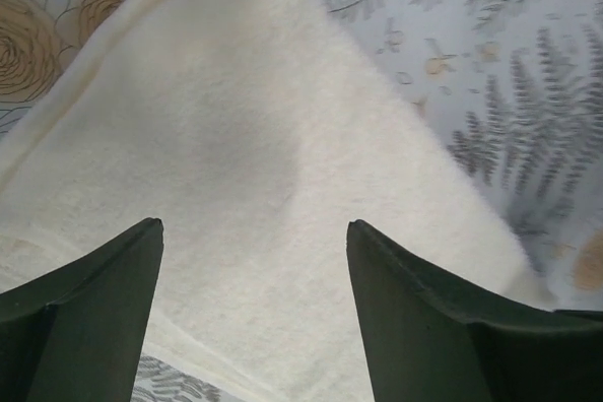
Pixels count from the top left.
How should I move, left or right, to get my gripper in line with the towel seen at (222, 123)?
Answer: left
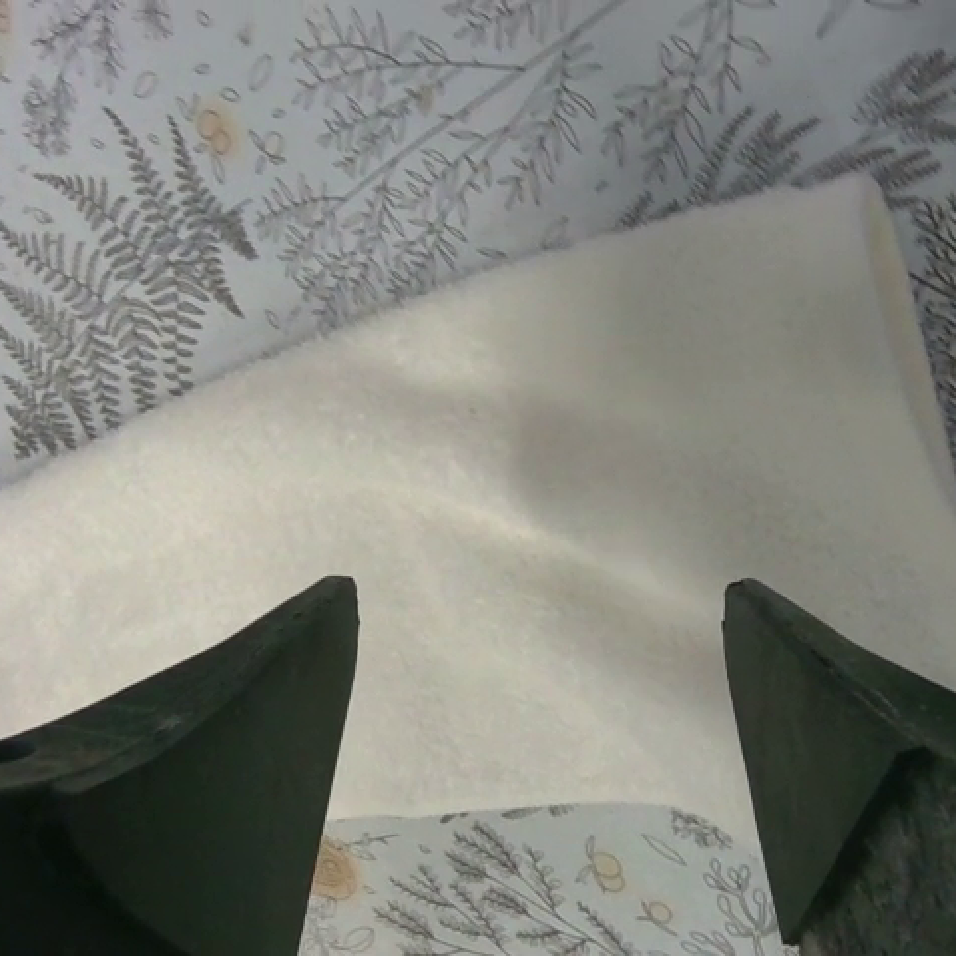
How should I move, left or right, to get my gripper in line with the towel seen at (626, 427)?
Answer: right
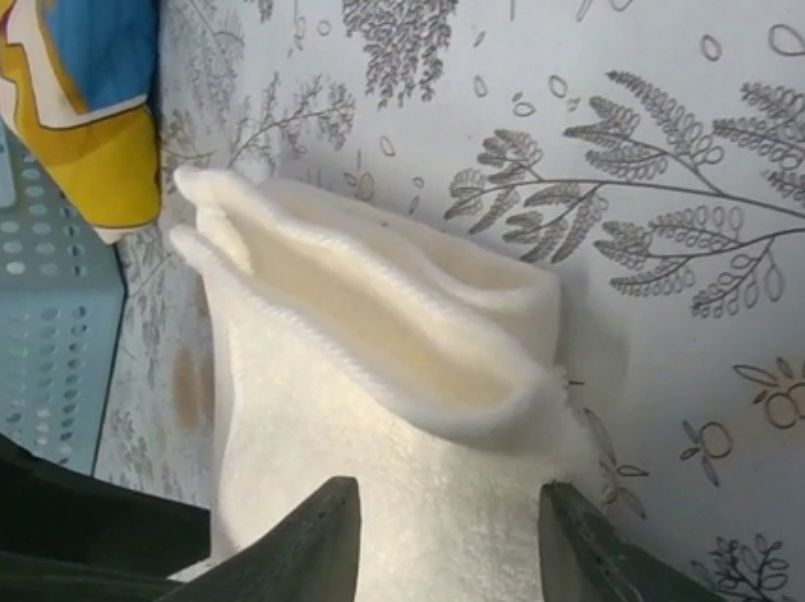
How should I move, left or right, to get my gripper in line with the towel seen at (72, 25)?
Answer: left
